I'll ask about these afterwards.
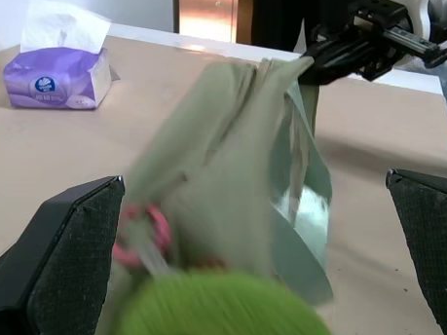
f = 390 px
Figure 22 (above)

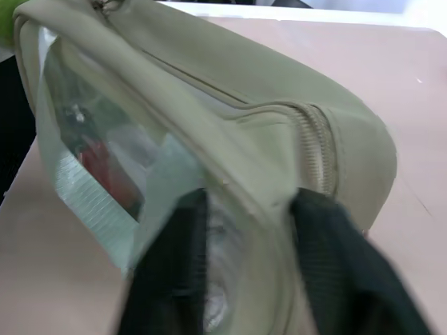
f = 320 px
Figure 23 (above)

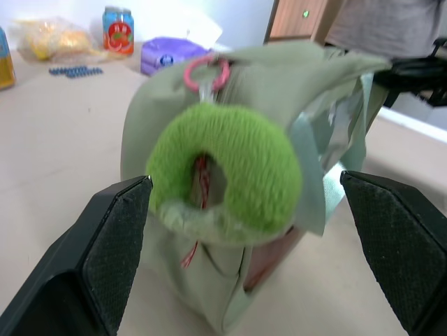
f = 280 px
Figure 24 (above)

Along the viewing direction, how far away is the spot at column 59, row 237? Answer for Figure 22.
0.068 m

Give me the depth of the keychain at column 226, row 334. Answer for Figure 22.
0.102 m

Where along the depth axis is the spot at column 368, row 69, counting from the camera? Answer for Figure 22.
0.306 m

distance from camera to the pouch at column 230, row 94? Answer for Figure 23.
0.138 m

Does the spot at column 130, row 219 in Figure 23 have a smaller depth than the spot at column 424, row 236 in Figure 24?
No

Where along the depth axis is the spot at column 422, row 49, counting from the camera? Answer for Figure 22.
0.274 m

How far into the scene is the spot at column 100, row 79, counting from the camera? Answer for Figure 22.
0.538 m

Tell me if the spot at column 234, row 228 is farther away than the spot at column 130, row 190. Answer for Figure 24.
Yes

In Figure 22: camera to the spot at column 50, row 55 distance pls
0.504 m

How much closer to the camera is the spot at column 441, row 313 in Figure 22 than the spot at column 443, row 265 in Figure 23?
0.155 m

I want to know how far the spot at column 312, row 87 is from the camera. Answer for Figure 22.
0.297 m

